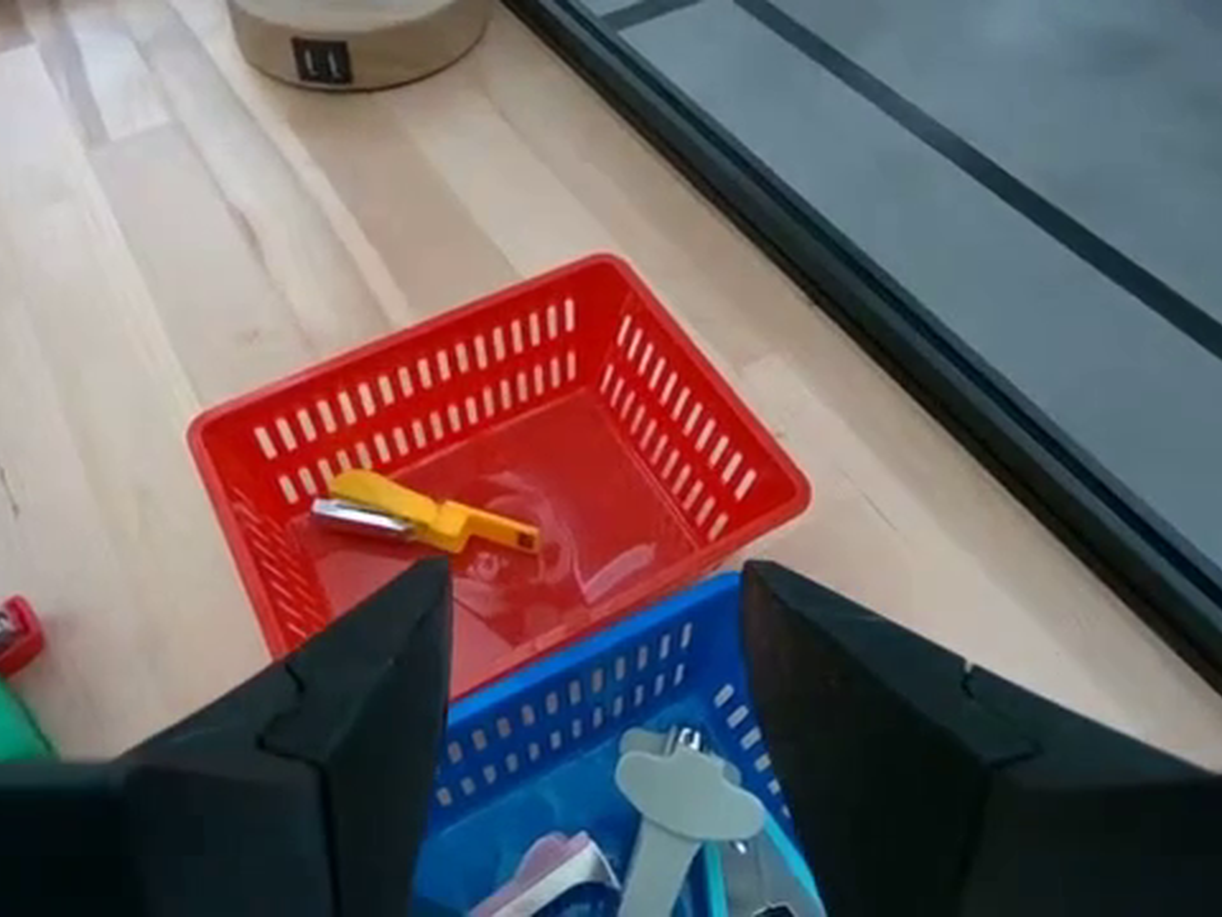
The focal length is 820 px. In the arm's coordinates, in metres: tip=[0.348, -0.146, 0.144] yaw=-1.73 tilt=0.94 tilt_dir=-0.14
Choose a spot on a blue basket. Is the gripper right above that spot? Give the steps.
Blue basket: at (650, 673)
Spot straight below the gripper: (570, 817)
Offset right in the image: about 0.025 m
Offset up in the image: about 0.035 m
Image right, in the arm's axes = (cos(yaw), sin(yaw)) = (cos(-1.73), sin(-1.73)) = (-0.159, -0.987)
Image up, in the arm's axes = (-sin(yaw), cos(yaw)) = (0.987, -0.159)
Move = offset right * image right + offset up * image up = 0.025 * (-0.159, -0.987) + 0.035 * (0.987, -0.159) = (0.031, -0.030) m
Goal = tip + move = (0.348, -0.146) + (0.031, -0.030) = (0.379, -0.176) m
Distance to move = sqrt(0.031^2 + (-0.030)^2) = 0.043 m
Lined up (within 0.02 m)? 0.043 >= 0.02, so no
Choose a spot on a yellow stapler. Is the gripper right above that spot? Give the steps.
Yellow stapler: at (372, 508)
Spot straight below the gripper: (570, 817)
Offset right in the image: about -0.065 m
Offset up in the image: about 0.094 m
Image right, in the arm's axes = (cos(yaw), sin(yaw)) = (cos(-1.73), sin(-1.73)) = (-0.159, -0.987)
Image up, in the arm's axes = (-sin(yaw), cos(yaw)) = (0.987, -0.159)
Move = offset right * image right + offset up * image up = -0.065 * (-0.159, -0.987) + 0.094 * (0.987, -0.159) = (0.103, 0.049) m
Goal = tip + move = (0.348, -0.146) + (0.103, 0.049) = (0.451, -0.097) m
Distance to move = sqrt(0.103^2 + 0.049^2) = 0.114 m
Lined up (within 0.02 m)? 0.114 >= 0.02, so no
